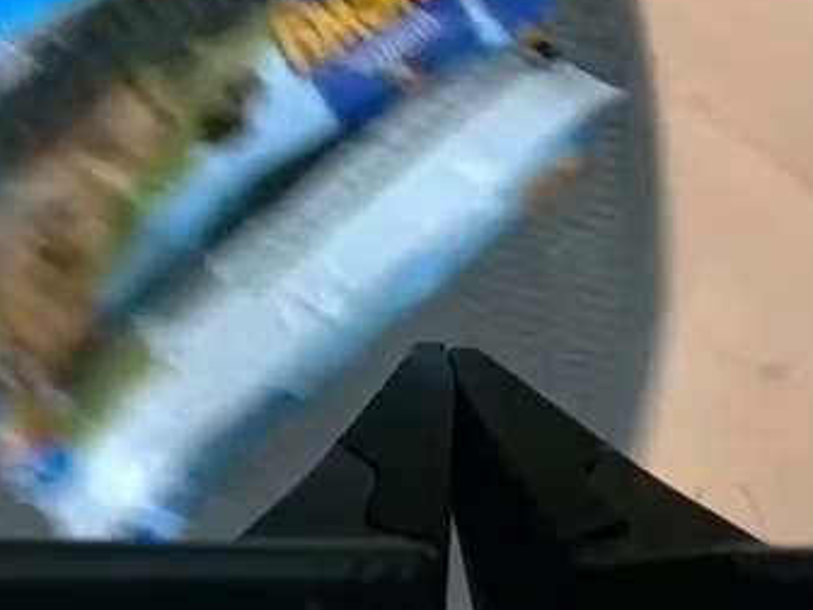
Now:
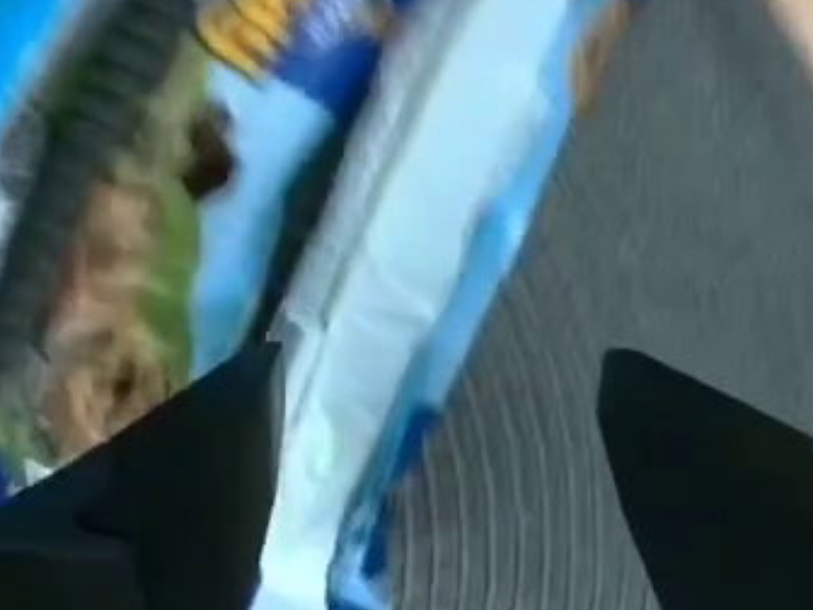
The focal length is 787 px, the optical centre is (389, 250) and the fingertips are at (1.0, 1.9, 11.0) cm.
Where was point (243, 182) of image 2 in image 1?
[247, 146]
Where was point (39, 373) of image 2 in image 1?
out of view
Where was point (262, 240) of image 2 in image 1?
[232, 196]
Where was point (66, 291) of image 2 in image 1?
[45, 160]
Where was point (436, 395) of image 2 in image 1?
[305, 382]
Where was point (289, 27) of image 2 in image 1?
[341, 47]
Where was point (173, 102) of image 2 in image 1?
[220, 54]
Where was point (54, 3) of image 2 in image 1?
out of view
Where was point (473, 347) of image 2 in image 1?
[352, 360]
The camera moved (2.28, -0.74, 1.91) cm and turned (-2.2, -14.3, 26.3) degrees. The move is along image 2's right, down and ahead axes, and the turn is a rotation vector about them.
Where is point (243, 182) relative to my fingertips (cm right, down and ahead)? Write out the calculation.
Same point in image 1: (247, 146)
Lens distortion: small
Corrected for the turn = (247, 146) rotated by (2.2, 14.3, -26.3) degrees = (400, 147)
Shift in x = 400 - 243 = 157 px
Pixels from centre = 400 - 389 = 11 px
Depth = (focal length * move right - pixels from centre * move ahead) / shift = (787 * 2.28 - 11 * 1.91) / 157 = (1794.36 - 21.01) / 157 = 1773.35 / 157 = 11.3 cm
Right of the camera = (x - centre x) * depth / focal length = (243 - 389) * 11.3 / 787 = -2.1 cm
Down from the camera = (y - centre y) * depth / focal length = (182 - 250) * 11.3 / 787 = -1.0 cm
Offset = (right, down, depth) - fingertips = (-2.1, -1.0, 11.3) - (1.0, 1.9, 11.0) = (-3.1, -2.9, 0.3) cm
Between the fingers? no
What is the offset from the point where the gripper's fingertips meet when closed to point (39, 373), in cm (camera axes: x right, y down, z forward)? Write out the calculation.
Same point in image 1: out of view, so can't triangulate
Depth ≈ 12.2 cm
Right of the camera = (x - centre x) * depth / focal length = (39 - 389) * 12.2 / 787 = -5.4 cm
Down from the camera = (y - centre y) * depth / focal length = (373 - 250) * 12.2 / 787 = 1.9 cm
Offset = (right, down, depth) - fingertips = (-5.4, 1.9, 12.2) - (1.0, 1.9, 11.0) = (-6.4, 0.0, 1.2) cm
Between the fingers? no
